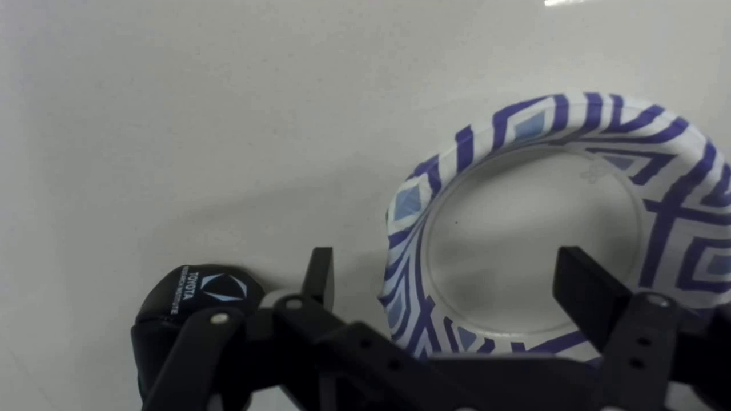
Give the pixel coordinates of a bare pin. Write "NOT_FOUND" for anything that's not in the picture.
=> NOT_FOUND
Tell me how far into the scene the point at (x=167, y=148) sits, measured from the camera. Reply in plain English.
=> In this image, the depth of the point at (x=167, y=148) is roughly 0.183 m.
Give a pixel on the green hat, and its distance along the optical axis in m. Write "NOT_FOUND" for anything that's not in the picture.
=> NOT_FOUND
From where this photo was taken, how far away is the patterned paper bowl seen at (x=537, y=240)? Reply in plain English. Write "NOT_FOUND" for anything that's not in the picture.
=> In camera coordinates, the patterned paper bowl seen at (x=537, y=240) has a depth of 0.199 m.
